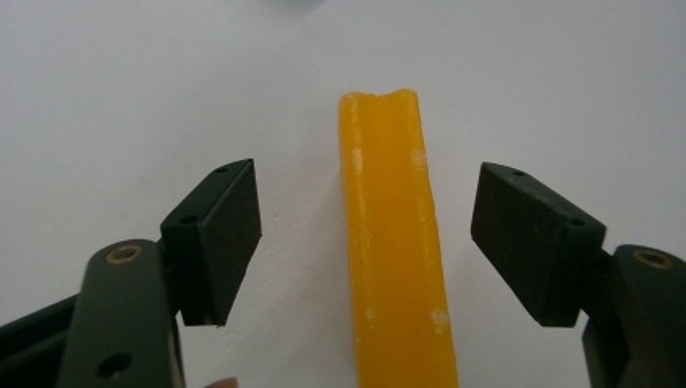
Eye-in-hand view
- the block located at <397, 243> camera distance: 11 centimetres
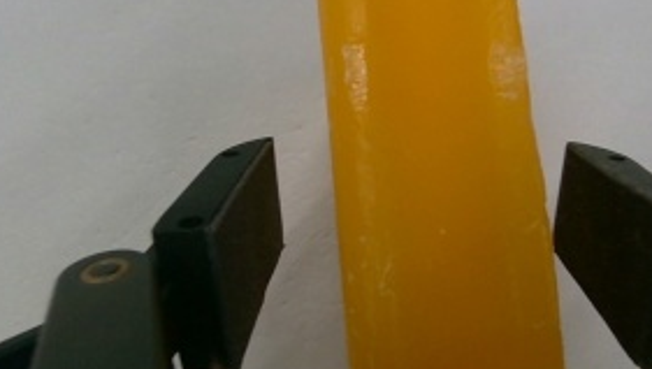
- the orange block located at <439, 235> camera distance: 7 centimetres
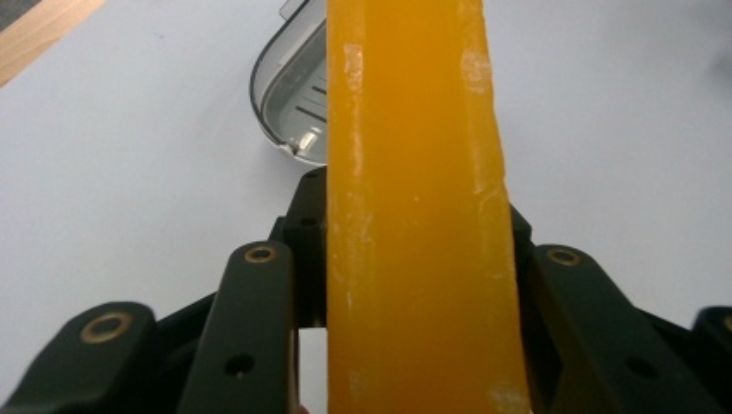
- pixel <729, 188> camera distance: 24 centimetres
